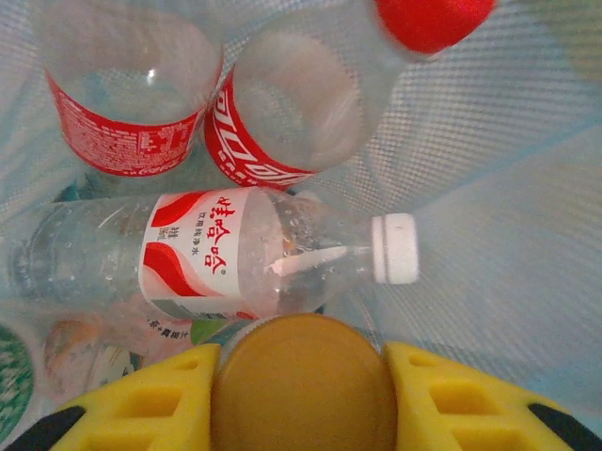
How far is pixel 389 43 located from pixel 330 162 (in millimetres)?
54

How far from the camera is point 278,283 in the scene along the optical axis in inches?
6.36

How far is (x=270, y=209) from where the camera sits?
16.6 cm

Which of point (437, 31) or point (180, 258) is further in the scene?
point (180, 258)

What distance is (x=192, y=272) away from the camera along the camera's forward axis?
6.16 inches

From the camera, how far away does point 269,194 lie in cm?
16.9

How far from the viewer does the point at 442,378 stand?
72 mm

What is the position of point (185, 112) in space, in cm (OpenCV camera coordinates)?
(-4.1, -4.3, 13.8)

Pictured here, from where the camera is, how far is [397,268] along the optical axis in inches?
6.50

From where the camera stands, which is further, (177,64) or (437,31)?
(177,64)

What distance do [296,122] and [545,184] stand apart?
0.289ft

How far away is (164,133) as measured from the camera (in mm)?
141

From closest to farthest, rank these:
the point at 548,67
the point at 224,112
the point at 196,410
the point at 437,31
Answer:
the point at 196,410
the point at 437,31
the point at 548,67
the point at 224,112

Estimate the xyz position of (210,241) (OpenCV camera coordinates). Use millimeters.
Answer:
(-37, 6, 157)

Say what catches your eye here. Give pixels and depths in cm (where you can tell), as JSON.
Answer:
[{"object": "red-capped bottle", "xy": [282, 123], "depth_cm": 13.7}, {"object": "white-capped clear bottle", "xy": [226, 258]}]

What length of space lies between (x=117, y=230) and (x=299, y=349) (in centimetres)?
13.1

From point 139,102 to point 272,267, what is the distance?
81 mm

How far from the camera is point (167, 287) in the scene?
0.16 metres
